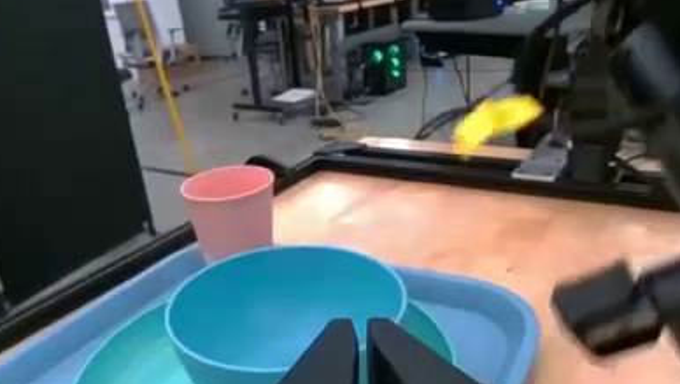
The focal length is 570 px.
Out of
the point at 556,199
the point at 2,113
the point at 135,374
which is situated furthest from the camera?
the point at 2,113

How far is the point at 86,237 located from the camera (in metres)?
2.641

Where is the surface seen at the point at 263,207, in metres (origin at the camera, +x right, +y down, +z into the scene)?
(-0.067, 0.014, 0.490)

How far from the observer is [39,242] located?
7.940 ft

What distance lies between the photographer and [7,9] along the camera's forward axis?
2163 mm

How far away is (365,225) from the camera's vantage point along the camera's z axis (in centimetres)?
66.6

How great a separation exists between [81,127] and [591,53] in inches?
95.37

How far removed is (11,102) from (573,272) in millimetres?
2338

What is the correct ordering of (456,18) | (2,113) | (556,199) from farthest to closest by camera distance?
(2,113)
(456,18)
(556,199)

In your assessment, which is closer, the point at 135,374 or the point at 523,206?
the point at 135,374

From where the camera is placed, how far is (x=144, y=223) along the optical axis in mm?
2970

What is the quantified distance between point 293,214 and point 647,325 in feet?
1.663

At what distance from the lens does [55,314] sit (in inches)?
19.90

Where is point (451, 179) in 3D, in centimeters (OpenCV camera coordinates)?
(14.6, -1.5, 77.3)

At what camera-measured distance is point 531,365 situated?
0.380m

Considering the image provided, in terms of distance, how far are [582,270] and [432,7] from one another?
3.138ft

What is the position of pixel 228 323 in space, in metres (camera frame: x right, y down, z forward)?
(-0.079, 0.093, 0.392)

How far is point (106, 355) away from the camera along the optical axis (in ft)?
1.283

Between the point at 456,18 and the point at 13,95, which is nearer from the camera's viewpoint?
the point at 456,18

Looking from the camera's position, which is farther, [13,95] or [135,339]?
[13,95]

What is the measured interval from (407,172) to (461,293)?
0.345 meters

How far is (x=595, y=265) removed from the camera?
1.779 ft

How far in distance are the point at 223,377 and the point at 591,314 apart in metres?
0.182
